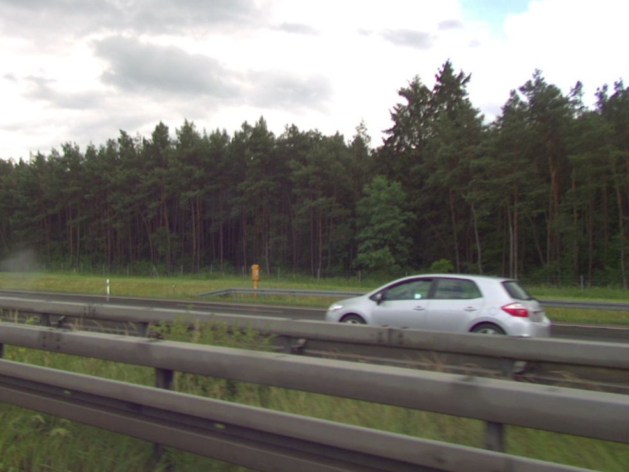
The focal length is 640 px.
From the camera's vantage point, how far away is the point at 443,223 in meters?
65.1

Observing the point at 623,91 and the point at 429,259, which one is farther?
the point at 429,259

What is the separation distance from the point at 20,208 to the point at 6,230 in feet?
12.6

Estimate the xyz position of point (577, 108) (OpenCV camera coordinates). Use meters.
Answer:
(18.94, -9.12, 51.93)

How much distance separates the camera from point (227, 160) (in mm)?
58165

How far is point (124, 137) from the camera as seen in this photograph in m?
65.9

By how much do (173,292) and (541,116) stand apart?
27.9 meters

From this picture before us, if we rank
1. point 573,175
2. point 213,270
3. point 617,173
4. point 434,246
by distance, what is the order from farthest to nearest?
point 213,270 > point 434,246 > point 617,173 > point 573,175

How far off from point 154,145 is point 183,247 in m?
11.4

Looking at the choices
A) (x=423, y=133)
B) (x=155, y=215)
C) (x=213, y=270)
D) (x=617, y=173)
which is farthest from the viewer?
(x=155, y=215)

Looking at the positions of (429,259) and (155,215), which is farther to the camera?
(155,215)

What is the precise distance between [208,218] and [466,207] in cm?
2280

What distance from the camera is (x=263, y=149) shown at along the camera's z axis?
56.1 metres

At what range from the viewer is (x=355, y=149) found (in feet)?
213

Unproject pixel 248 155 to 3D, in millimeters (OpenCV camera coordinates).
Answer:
(-5891, -6931, 56571)

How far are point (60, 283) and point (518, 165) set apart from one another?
41.7 metres

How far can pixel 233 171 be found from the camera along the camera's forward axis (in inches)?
2269

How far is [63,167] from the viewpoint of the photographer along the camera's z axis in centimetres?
6821

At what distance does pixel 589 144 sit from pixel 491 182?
20.9 ft

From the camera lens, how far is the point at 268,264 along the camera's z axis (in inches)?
2250

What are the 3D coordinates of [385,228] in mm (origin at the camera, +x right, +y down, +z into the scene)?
(5157, -591, 50228)

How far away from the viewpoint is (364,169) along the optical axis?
2473 inches

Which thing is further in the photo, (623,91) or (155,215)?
(155,215)
